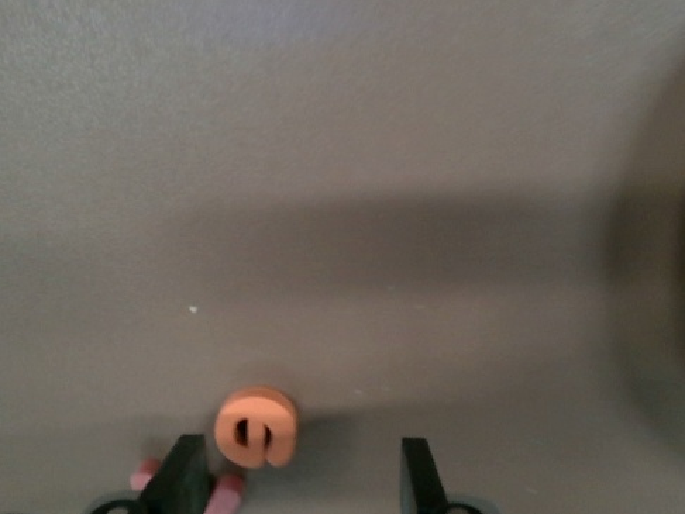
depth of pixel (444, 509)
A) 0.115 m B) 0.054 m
A
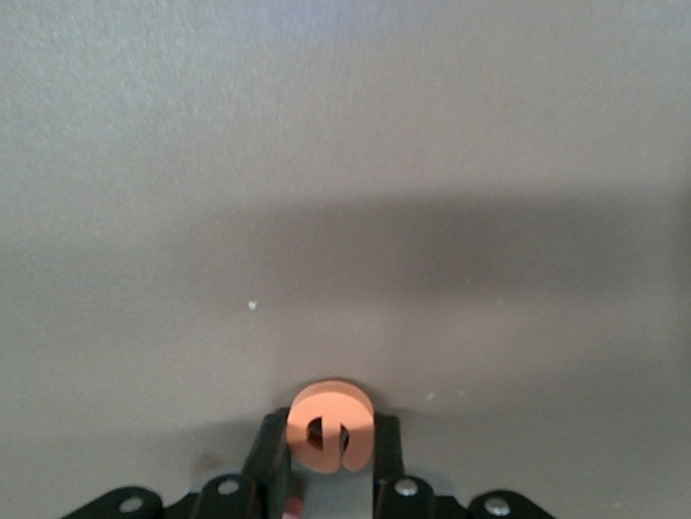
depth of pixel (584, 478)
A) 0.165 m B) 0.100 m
A
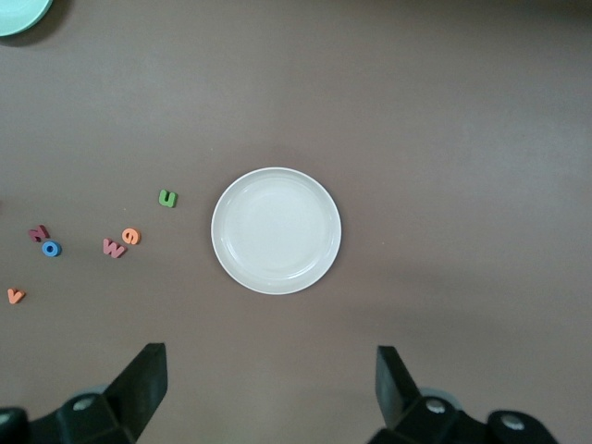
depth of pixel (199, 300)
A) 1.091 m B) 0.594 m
B
